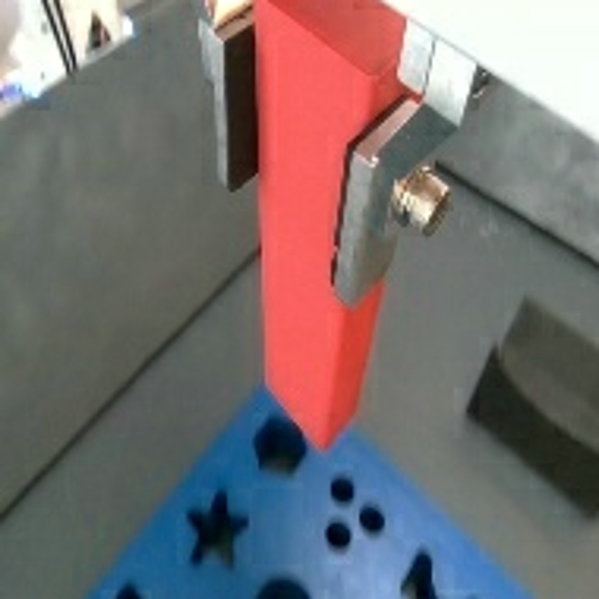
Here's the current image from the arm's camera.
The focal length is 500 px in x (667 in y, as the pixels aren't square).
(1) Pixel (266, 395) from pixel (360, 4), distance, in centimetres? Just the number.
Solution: 30.3
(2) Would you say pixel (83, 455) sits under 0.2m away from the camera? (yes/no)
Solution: No
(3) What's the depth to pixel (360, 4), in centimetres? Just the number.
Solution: 13.2
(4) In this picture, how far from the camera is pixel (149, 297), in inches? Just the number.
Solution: 18.7
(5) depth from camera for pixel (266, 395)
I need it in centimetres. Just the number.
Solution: 40.8
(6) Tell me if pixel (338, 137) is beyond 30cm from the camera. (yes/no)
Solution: No
